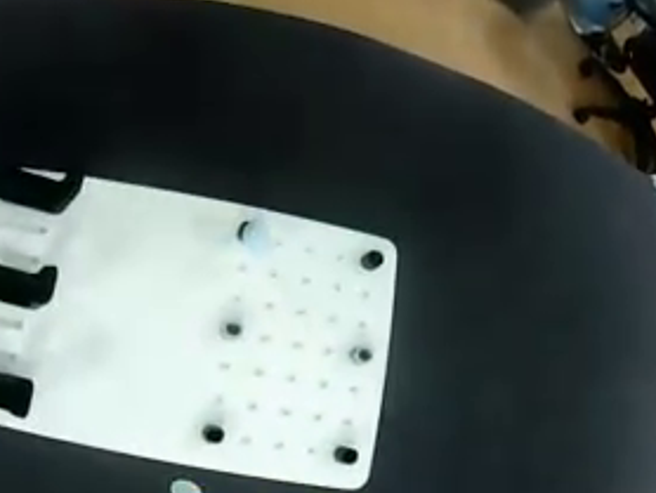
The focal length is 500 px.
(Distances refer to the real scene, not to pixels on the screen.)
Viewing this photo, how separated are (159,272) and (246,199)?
0.07 metres

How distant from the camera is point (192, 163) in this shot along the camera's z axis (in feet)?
1.03

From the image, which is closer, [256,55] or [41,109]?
[41,109]

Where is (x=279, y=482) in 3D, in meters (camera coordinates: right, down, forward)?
(-0.024, 0.136, 0.267)

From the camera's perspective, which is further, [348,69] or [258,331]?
[348,69]

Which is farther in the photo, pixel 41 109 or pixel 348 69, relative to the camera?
pixel 348 69

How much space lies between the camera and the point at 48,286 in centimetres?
22.5

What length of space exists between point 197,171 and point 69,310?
120 millimetres

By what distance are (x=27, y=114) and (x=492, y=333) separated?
35.8cm

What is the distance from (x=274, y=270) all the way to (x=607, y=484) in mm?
338

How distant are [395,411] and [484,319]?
0.321ft

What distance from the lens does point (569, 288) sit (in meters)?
0.39

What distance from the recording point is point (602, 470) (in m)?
0.35

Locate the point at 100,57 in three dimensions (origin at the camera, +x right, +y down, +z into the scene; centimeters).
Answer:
(-15.4, -14.6, 32.2)

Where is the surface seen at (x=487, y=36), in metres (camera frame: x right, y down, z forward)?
(0.596, -0.751, 1.609)

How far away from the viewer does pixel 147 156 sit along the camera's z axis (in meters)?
0.31

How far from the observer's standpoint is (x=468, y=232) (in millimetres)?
365

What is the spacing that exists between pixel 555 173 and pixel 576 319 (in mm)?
130

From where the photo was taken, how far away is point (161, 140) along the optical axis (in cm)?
31.3

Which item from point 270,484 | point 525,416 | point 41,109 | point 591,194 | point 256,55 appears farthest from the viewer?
point 591,194

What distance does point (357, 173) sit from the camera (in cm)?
34.9

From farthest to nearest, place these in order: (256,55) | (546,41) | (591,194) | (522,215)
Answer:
(546,41) > (591,194) > (522,215) > (256,55)

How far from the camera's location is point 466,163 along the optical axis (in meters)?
0.39
